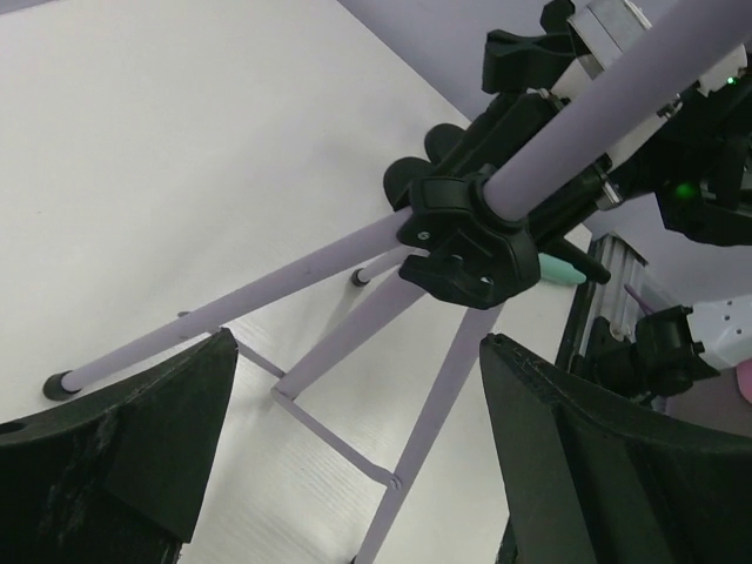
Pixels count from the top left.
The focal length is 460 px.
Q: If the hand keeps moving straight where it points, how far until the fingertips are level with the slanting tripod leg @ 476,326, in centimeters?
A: 3.7 cm
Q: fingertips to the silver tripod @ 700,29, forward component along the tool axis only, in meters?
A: 0.042 m
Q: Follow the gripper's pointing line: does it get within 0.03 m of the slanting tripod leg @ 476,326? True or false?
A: false
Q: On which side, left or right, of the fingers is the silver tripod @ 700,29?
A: right
